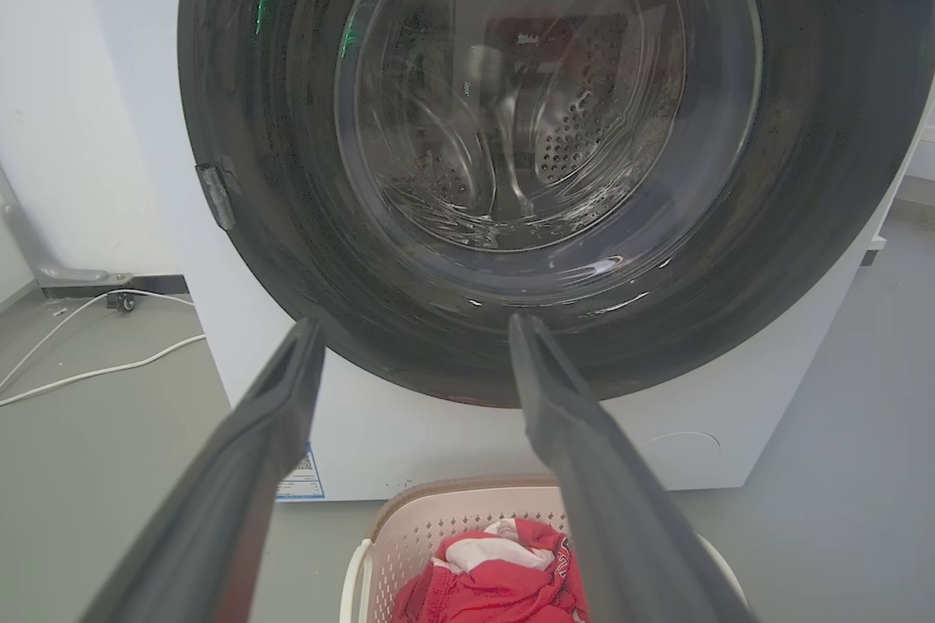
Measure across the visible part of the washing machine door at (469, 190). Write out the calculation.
Actual size: about 48.2 cm
Opposite edges: (202, 190), (885, 190)
Size in pixels = 885 - 202 = 683 px
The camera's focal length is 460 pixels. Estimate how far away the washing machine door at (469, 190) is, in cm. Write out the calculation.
Depth = focal length * actual size / size in pixels = 460 * 48.2 / 683 = 32.5 cm
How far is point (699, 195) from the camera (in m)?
0.371
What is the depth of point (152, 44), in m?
0.302
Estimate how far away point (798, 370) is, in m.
0.464
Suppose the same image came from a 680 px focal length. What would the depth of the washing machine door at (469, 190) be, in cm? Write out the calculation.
Depth = focal length * actual size / size in pixels = 680 * 48.2 / 683 = 48.0 cm
